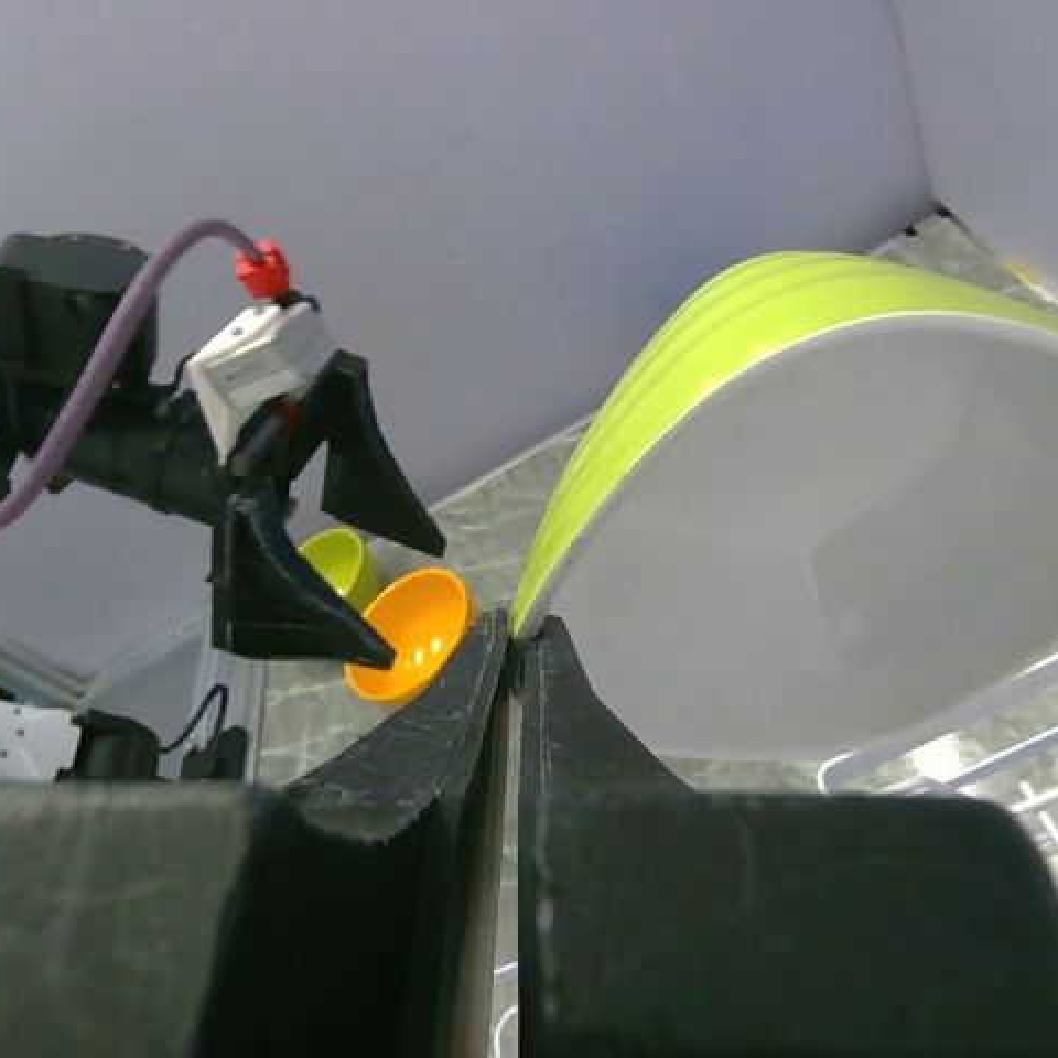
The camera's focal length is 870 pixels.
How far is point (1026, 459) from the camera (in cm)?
16.3
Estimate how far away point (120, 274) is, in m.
0.388
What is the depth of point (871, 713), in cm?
18.8
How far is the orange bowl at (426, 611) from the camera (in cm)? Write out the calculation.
Real span ≈ 11.2 cm
Opposite edges: (366, 699), (446, 570)
Span in the image = √((446 − 366)² + (699 − 570)²) = 152 px
Depth = focal length × real span ÷ span in the image = 870 × 11.2 ÷ 152 = 64.1 cm
